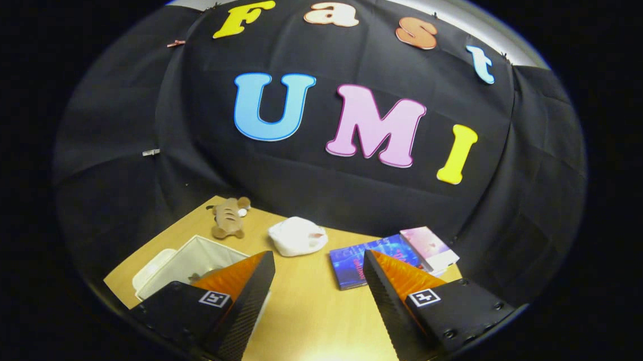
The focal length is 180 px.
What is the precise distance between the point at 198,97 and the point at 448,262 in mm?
1287

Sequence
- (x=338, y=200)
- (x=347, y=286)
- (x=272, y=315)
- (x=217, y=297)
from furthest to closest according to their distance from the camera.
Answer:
1. (x=338, y=200)
2. (x=347, y=286)
3. (x=272, y=315)
4. (x=217, y=297)

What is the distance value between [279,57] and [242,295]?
0.819 m

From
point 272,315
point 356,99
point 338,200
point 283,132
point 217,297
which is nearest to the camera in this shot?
point 217,297

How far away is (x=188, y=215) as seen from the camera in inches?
24.31

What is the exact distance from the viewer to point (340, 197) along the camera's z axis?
77.5 cm

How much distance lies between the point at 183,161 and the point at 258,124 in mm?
515

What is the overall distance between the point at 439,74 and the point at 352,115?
46.2 centimetres

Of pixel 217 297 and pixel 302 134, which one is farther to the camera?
pixel 302 134

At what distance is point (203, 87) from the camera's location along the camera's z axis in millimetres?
639

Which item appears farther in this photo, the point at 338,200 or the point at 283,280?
the point at 338,200

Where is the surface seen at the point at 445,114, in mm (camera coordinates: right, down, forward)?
(514, -317, 598)

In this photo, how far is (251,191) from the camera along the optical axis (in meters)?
0.825

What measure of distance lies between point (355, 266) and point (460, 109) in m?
0.824

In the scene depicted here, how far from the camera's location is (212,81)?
0.625m

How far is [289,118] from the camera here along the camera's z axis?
669 millimetres

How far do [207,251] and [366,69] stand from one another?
2.773ft

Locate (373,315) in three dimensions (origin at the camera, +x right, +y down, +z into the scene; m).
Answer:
(0.136, 0.407, 0.343)

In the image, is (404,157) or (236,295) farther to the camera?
(404,157)

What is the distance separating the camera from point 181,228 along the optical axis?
0.538m

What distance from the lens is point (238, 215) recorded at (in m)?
0.636

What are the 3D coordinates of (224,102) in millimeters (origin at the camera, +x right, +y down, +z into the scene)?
(-423, -394, 662)

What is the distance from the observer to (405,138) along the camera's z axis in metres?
0.657
